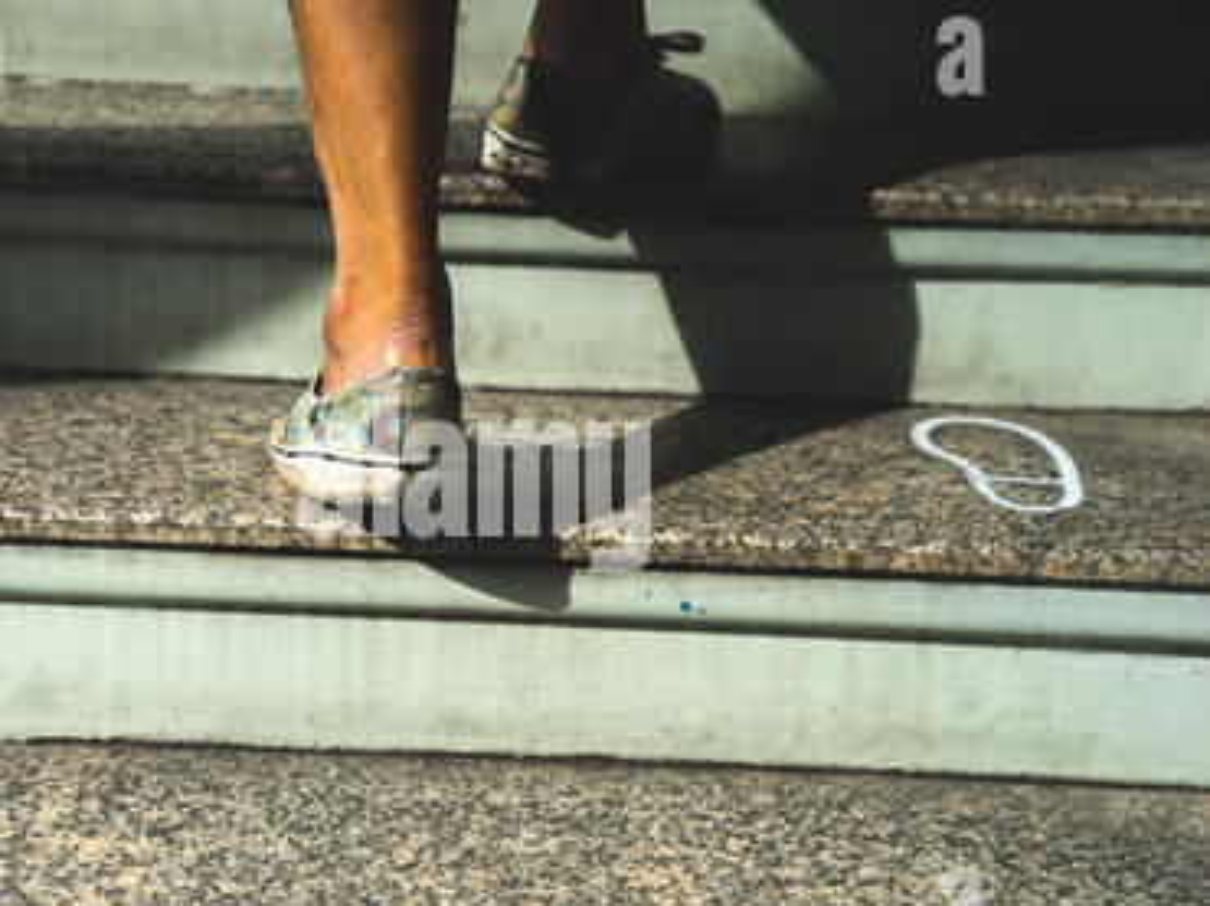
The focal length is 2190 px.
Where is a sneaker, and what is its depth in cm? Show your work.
Position in the image: (606, 129)
Endpoints: (485, 139), (717, 109)
Span in pixels = sqrt((717 - 485)^2 + (139 - 109)^2) = 234 px
Actual span: about 22.0 cm
Distance = focal length * actual span / span in pixels = 2190 * 22.0 / 234 = 205.9 cm
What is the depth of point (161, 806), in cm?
180.3
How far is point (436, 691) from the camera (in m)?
1.879
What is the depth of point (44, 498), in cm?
183.2
